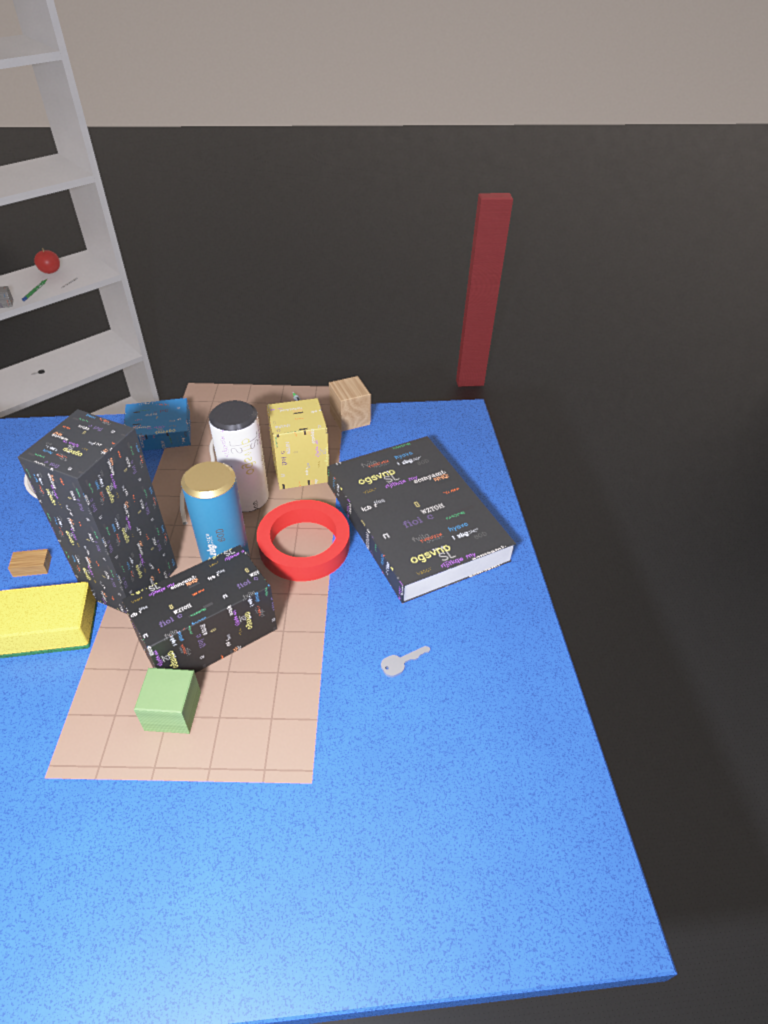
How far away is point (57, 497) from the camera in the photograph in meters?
0.60

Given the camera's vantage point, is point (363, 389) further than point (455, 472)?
Yes

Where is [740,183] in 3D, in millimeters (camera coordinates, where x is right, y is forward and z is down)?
(2118, 3995, -1951)

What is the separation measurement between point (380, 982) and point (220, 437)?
0.52m

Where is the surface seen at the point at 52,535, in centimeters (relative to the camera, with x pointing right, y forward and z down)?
(-38.7, 78.6, 2.7)

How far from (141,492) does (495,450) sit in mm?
470

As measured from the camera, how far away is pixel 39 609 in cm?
66.7

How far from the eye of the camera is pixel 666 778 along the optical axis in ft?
4.85

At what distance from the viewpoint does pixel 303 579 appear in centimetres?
74.5

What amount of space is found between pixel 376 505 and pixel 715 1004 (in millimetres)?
1141

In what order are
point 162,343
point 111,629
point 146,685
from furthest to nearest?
point 162,343, point 111,629, point 146,685

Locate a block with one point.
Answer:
[30,562]

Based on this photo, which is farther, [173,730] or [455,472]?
[455,472]

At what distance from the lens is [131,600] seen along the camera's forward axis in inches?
24.94

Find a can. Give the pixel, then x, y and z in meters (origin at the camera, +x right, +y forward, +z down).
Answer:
(214,508), at (-0.167, 0.663, -0.003)

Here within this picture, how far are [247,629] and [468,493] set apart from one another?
1.009 feet

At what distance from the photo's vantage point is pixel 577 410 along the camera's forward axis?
240.2cm

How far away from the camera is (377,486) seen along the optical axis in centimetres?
81.2

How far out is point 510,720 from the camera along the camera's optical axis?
2.092 feet
